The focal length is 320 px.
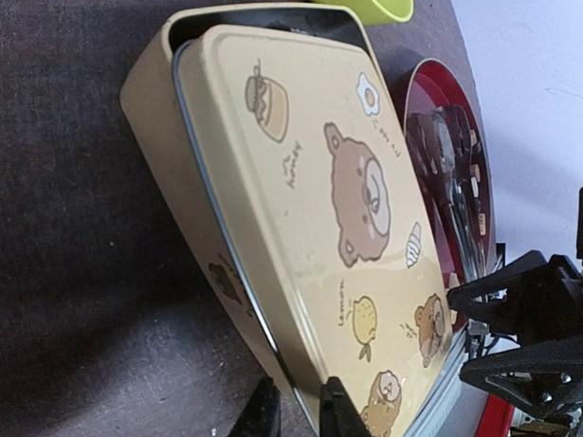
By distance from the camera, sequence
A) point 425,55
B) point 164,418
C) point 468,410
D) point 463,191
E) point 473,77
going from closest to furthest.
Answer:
1. point 164,418
2. point 463,191
3. point 425,55
4. point 468,410
5. point 473,77

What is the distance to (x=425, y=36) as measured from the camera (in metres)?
0.348

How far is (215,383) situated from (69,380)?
0.069m

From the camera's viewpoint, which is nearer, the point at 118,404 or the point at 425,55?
the point at 118,404

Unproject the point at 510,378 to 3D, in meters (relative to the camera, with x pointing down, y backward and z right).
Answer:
(0.094, -0.141, 0.129)

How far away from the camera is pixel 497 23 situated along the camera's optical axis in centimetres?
49.0

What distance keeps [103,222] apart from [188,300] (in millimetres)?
49

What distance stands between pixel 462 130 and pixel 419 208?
0.185 metres

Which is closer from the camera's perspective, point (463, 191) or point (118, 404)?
point (118, 404)

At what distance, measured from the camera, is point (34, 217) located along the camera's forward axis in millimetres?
89

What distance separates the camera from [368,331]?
0.111 m

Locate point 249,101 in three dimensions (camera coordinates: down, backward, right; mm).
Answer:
(-31, -81, -11)

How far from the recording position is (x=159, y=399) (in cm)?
11.7

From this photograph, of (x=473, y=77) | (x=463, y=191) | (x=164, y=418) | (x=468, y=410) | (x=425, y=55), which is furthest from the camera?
(x=473, y=77)

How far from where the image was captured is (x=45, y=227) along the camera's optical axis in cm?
9.2

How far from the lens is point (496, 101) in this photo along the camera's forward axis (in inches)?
21.31

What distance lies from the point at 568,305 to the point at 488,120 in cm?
55.1

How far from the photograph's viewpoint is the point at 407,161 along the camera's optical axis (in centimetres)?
15.4

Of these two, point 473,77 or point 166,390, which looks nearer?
point 166,390

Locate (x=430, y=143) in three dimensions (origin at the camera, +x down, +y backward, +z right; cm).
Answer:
(-6.3, -24.6, 11.7)

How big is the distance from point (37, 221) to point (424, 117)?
0.266m

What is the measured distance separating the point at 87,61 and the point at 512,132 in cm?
69.9

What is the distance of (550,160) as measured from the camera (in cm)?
48.9
